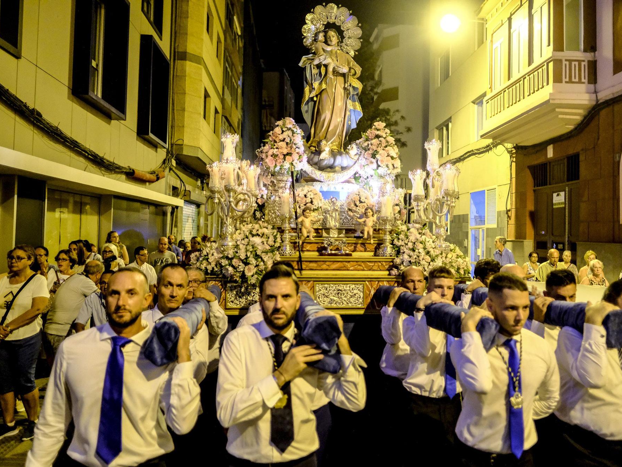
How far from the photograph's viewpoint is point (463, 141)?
54.4 ft

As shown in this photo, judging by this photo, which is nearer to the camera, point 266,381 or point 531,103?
point 266,381

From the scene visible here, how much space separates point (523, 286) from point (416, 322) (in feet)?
4.40

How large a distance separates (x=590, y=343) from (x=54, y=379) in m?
2.89

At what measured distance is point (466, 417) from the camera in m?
2.52

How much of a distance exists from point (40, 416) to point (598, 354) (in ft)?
9.80

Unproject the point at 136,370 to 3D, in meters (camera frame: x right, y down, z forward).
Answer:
(-0.92, 0.73, 2.30)

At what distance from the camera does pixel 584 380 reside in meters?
2.47

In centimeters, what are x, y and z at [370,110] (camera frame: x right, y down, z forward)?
(283, -583, 2045)

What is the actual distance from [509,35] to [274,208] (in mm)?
9344

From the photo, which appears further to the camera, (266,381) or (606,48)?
(606,48)

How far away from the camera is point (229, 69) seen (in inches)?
903

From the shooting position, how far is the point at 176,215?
52.9 feet

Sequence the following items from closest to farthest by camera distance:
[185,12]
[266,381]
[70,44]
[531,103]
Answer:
[266,381] < [70,44] < [531,103] < [185,12]

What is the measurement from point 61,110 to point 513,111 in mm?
10599

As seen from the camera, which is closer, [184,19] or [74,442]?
[74,442]

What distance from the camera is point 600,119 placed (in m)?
9.42

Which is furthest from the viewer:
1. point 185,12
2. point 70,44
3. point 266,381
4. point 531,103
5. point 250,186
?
point 185,12

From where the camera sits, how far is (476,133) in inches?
613

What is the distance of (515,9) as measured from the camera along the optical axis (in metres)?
12.1

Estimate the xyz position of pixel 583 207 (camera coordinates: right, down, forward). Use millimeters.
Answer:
(6310, -603, 9854)

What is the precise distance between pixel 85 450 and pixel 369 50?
69.7 ft

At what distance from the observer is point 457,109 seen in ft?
55.7
